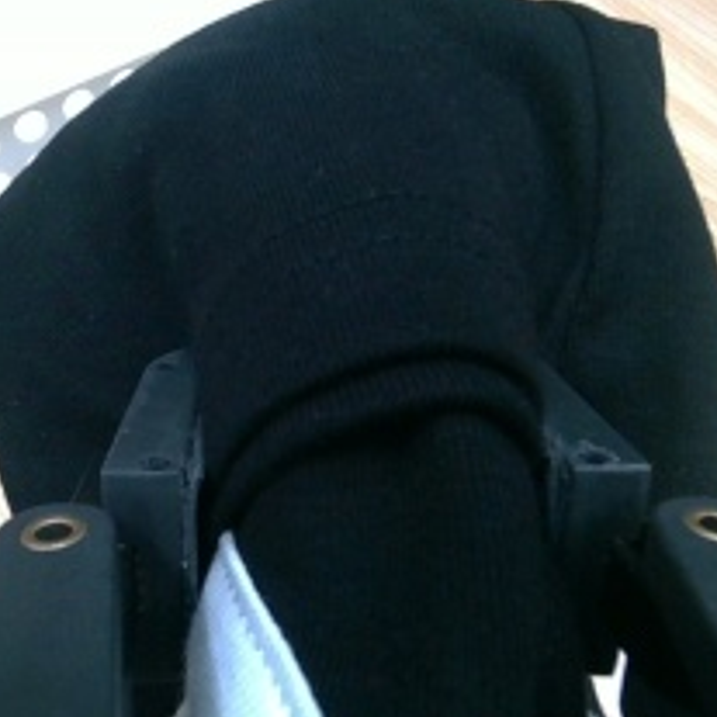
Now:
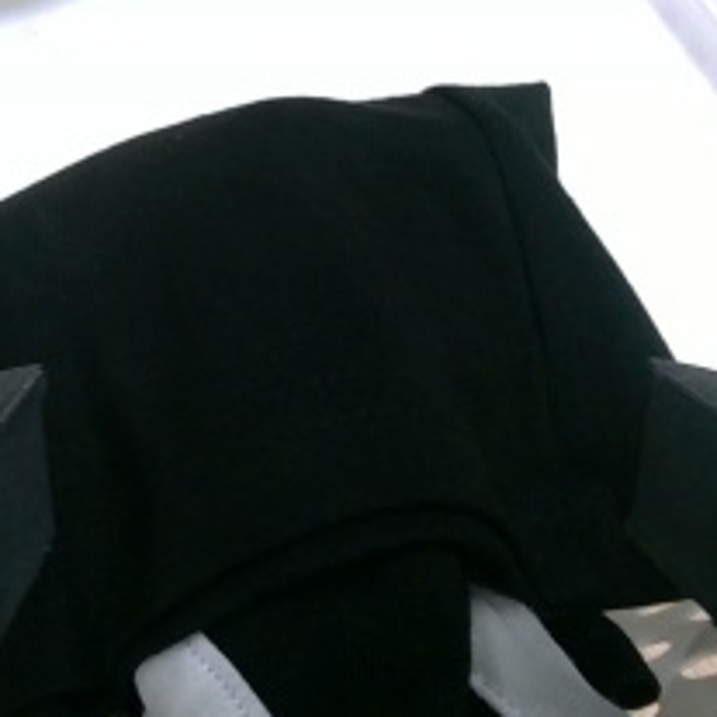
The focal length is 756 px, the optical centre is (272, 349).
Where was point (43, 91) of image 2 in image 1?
out of view
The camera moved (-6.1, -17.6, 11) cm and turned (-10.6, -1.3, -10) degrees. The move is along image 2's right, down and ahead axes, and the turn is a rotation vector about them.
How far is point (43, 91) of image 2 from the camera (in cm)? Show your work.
Same point in image 1: out of view, so can't triangulate
Depth ≈ 18.8 cm
